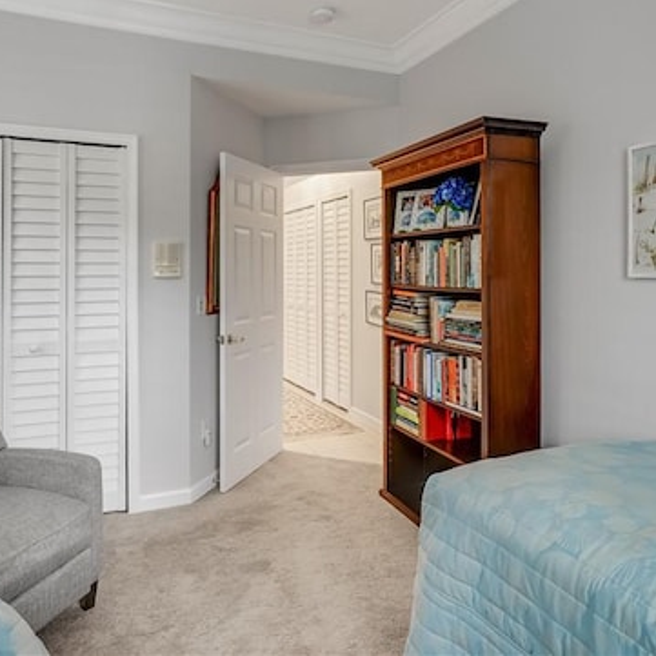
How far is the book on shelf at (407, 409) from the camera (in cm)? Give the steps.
Edges: (394, 388), (418, 436)
Physical span ≈ 28.3 cm
Apparent span = √((418 − 394)² + (436 − 388)²) = 54 px
Focal length ≈ 560 px
Depth = focal length × physical span / apparent span = 560 × 28.3 / 54 = 293.5 cm
